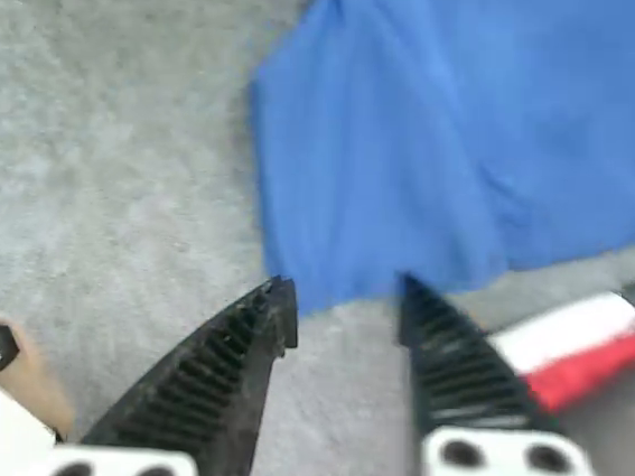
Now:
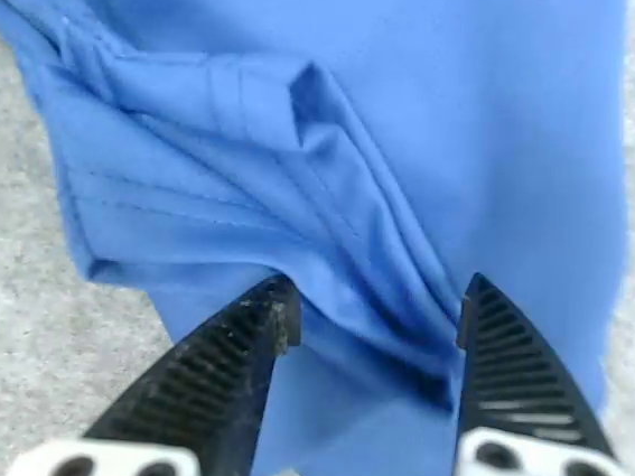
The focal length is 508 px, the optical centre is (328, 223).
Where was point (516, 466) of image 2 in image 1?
on the gripper
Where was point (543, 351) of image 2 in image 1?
on the gripper
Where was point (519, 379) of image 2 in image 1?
on the gripper
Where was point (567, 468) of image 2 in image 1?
on the gripper
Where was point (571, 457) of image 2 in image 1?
on the gripper
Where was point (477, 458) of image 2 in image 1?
on the gripper
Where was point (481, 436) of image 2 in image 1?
on the gripper
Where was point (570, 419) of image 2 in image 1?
on the gripper
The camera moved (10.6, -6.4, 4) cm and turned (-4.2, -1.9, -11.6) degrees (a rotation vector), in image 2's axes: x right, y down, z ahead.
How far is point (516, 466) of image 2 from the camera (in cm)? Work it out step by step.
Same point in image 1: it moves with the camera, so can't triangulate
Estimated depth ≈ 7.4 cm
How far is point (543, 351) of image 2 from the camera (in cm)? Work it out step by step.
Same point in image 1: it moves with the camera, so can't triangulate
Estimated depth ≈ 9.6 cm
